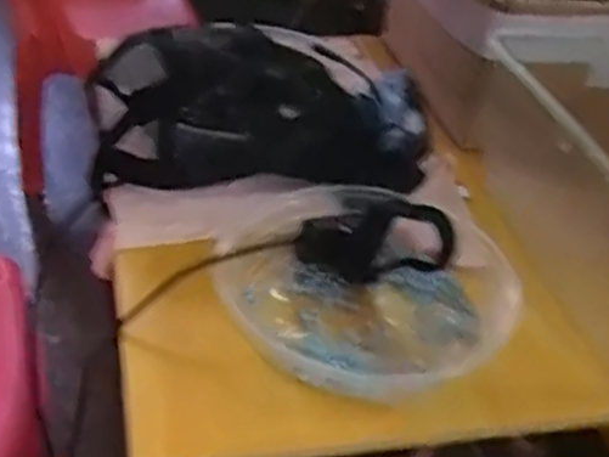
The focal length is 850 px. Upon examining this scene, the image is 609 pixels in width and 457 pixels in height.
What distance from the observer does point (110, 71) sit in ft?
2.980

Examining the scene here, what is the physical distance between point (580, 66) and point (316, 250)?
0.366 metres

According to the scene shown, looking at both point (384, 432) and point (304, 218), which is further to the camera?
point (304, 218)

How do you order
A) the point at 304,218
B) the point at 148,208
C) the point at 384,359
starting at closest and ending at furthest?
the point at 384,359
the point at 304,218
the point at 148,208

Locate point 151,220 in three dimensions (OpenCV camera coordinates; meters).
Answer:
(-0.143, -0.007, 0.795)

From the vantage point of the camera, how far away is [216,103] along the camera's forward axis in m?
0.889

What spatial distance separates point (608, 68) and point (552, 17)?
87 millimetres

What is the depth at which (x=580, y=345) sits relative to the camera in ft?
2.031

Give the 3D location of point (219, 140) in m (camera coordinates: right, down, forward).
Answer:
(-0.082, -0.085, 0.821)

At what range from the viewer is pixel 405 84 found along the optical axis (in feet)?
2.889

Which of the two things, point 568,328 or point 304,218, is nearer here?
point 568,328

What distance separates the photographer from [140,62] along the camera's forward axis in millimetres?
941

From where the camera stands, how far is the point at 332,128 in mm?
868

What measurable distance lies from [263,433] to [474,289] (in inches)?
8.74

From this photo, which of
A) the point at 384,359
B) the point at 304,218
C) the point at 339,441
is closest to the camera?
the point at 339,441

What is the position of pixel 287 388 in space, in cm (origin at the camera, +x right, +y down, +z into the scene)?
(-1.2, 11.0, 58.9)

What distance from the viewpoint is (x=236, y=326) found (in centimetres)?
62.2

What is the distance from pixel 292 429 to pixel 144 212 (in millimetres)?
312

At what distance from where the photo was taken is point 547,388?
0.619 m

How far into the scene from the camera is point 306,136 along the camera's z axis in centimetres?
86.0

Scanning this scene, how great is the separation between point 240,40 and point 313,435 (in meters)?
0.454

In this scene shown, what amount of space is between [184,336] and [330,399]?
0.129 meters

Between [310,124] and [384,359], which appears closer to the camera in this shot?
[384,359]
